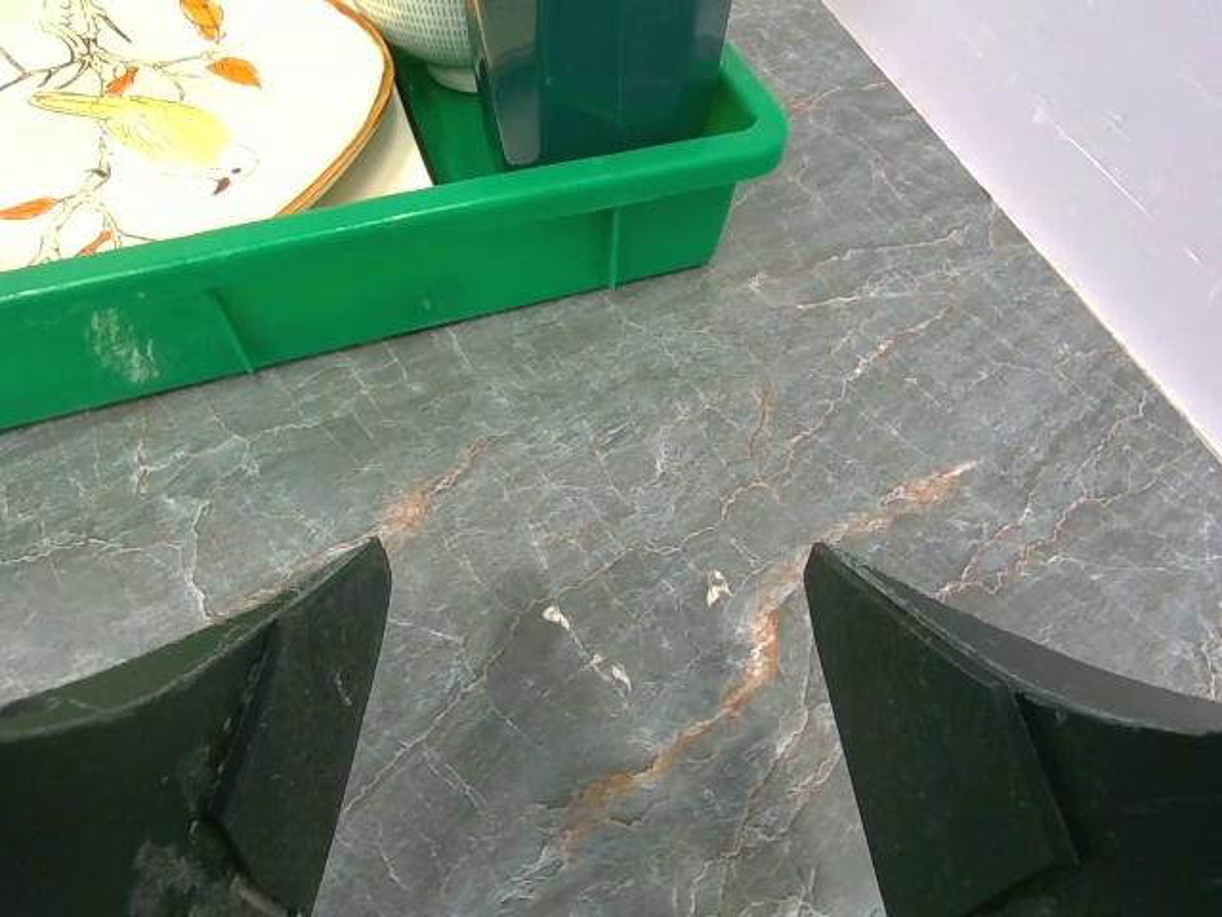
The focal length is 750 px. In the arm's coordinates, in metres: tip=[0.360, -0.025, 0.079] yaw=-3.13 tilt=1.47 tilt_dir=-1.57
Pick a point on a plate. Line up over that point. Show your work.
Plate: pixel (163, 119)
Spot straight below the gripper: (592, 673)
Gap right in the picture ≈ -0.167 m
Gap up in the picture ≈ 0.204 m
Picture right, in the arm's axes = (cos(yaw), sin(yaw)) = (cos(-3.13), sin(-3.13)) = (-1.000, -0.012)
Picture up, in the arm's axes = (-sin(yaw), cos(yaw)) = (0.012, -1.000)
Move = gap right × picture right + gap up × picture up = -0.167 × (-1.000, -0.012) + 0.204 × (0.012, -1.000) = (0.169, -0.202) m
Goal = tip + move = (0.360, -0.025) + (0.169, -0.202) = (0.529, -0.227) m
Length of the move = √(0.169² + (-0.202)²) = 0.263 m
Lined up already (within 0.02 m)? 0.263 ≥ 0.02, so no
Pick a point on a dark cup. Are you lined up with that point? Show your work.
Dark cup: pixel (583, 77)
Spot straight below the gripper: (592, 673)
Gap right in the picture ≈ -0.004 m
Gap up in the picture ≈ 0.149 m
Picture right, in the arm's axes = (cos(yaw), sin(yaw)) = (cos(-3.13), sin(-3.13)) = (-1.000, -0.012)
Picture up, in the arm's axes = (-sin(yaw), cos(yaw)) = (0.012, -1.000)
Move = gap right × picture right + gap up × picture up = -0.004 × (-1.000, -0.012) + 0.149 × (0.012, -1.000) = (0.006, -0.149) m
Goal = tip + move = (0.360, -0.025) + (0.006, -0.149) = (0.366, -0.174) m
Length of the move = √(0.006² + (-0.149)²) = 0.149 m
Lined up (within 0.02 m)? 0.149 ≥ 0.02, so no
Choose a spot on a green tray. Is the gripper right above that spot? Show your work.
Green tray: pixel (117, 325)
Spot straight below the gripper: (592, 673)
Gap right in the picture ≈ -0.136 m
Gap up in the picture ≈ 0.084 m
Picture right, in the arm's axes = (cos(yaw), sin(yaw)) = (cos(-3.13), sin(-3.13)) = (-1.000, -0.012)
Picture up, in the arm's axes = (-sin(yaw), cos(yaw)) = (0.012, -1.000)
Move = gap right × picture right + gap up × picture up = -0.136 × (-1.000, -0.012) + 0.084 × (0.012, -1.000) = (0.137, -0.082) m
Goal = tip + move = (0.360, -0.025) + (0.137, -0.082) = (0.497, -0.107) m
Length of the move = √(0.137² + (-0.082)²) = 0.160 m
Lined up (within 0.02 m)? 0.160 ≥ 0.02, so no
